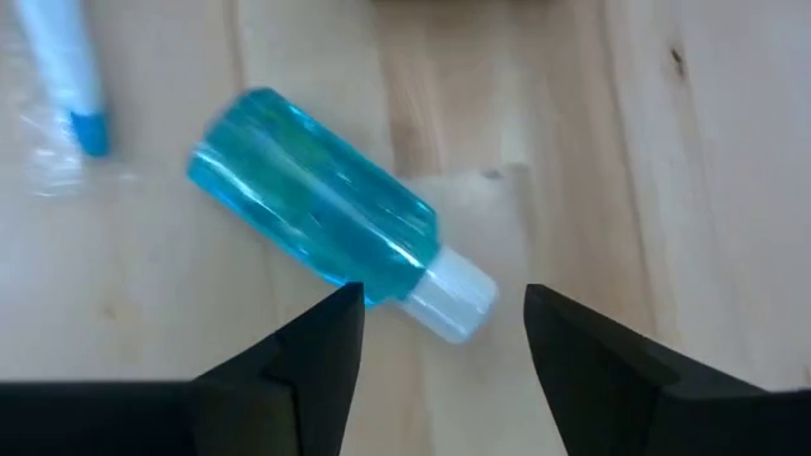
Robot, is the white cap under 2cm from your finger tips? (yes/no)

yes

